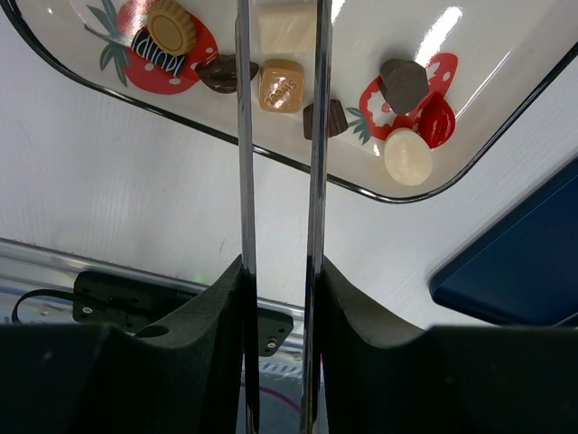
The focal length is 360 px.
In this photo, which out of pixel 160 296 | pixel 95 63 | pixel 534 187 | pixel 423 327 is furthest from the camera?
pixel 423 327

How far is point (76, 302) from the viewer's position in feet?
1.023

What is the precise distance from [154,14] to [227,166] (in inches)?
3.86

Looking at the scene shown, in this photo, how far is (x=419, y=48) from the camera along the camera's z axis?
7.40 inches

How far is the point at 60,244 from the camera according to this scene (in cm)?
27.8

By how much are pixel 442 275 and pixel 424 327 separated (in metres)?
0.094

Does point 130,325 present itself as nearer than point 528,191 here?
No

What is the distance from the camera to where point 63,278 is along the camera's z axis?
301 millimetres

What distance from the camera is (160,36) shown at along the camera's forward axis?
0.165m

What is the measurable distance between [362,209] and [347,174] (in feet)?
0.138

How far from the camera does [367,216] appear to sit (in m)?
0.269

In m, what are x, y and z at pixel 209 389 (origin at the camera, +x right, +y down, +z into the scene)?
(-0.014, 0.029, 0.060)

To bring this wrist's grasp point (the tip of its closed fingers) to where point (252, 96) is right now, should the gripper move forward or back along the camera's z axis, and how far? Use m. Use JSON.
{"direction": "forward", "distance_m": 0.050}

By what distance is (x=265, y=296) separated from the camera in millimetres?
330

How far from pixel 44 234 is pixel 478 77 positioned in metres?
0.319

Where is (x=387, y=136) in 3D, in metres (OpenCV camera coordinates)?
(0.061, -0.052, 0.221)

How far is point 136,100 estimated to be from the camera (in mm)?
189

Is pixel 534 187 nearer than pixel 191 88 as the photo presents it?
No

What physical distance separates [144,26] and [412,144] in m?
0.157

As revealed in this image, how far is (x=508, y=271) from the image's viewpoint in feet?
1.043

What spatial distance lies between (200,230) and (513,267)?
0.274 m

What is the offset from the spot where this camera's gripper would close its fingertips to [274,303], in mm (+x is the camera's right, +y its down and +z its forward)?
(-12, 62, 189)

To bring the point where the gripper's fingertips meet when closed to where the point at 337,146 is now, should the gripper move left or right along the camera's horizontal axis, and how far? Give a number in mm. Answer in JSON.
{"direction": "right", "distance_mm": 33}

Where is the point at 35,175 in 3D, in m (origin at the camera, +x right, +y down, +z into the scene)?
(-0.171, -0.029, 0.235)

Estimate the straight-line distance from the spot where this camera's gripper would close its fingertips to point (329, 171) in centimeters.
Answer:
9.8

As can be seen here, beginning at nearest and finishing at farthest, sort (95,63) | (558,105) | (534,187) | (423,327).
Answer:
(95,63), (558,105), (534,187), (423,327)

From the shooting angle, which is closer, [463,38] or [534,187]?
[463,38]
